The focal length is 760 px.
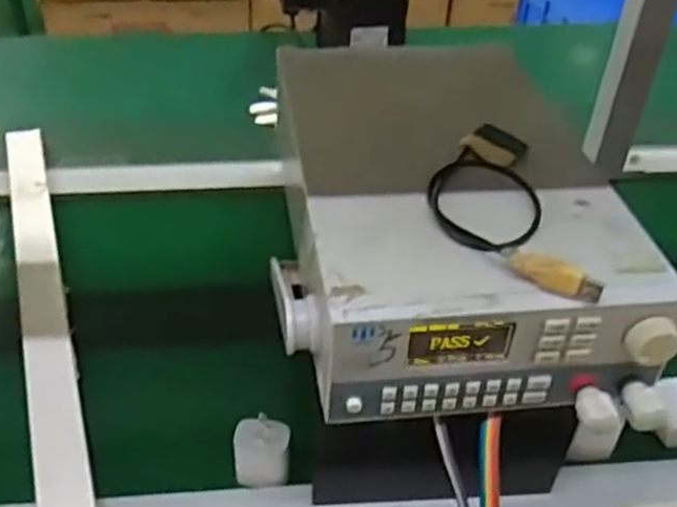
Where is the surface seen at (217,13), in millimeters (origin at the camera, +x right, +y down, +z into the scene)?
(-359, -711, 2234)

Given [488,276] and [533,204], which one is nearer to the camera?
[488,276]

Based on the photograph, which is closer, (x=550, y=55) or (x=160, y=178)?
(x=160, y=178)

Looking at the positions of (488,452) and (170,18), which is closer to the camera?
(488,452)

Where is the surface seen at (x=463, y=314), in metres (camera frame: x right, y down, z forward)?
(0.071, 0.035, 0.437)

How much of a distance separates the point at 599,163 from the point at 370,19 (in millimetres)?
347

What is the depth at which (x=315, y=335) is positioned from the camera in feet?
1.536

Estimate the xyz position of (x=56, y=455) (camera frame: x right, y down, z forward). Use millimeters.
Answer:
(-207, 148, 552)

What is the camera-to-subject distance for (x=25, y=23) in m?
2.224

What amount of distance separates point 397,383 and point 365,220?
0.106m

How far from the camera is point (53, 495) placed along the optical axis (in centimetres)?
52.8

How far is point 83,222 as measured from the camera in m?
0.835

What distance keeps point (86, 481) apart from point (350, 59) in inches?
15.83

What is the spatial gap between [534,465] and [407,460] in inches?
3.71

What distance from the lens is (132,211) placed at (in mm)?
881

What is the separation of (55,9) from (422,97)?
1.810m

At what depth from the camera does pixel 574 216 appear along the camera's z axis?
0.505m

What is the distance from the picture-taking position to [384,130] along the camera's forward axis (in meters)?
0.674

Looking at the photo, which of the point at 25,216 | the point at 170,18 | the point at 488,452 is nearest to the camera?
the point at 488,452

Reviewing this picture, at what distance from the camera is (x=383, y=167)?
677 millimetres

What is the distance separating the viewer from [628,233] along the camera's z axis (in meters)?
0.493

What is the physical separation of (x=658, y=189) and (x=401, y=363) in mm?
986

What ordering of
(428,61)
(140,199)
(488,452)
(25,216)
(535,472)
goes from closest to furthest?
(488,452) → (535,472) → (428,61) → (25,216) → (140,199)
